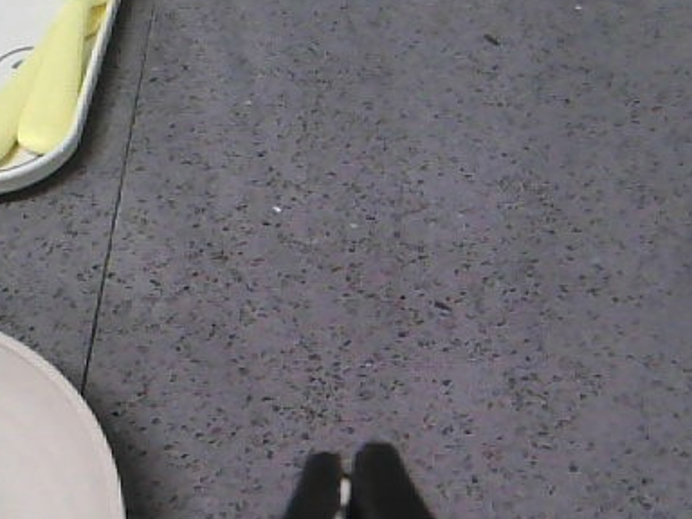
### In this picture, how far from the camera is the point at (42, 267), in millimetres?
about 336 millimetres

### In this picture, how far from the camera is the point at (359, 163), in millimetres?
about 377 millimetres

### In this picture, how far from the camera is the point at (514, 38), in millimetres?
about 442 millimetres

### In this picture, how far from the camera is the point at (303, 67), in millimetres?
about 427 millimetres

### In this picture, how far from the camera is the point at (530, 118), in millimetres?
about 396 millimetres

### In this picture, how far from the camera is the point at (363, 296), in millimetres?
about 323 millimetres

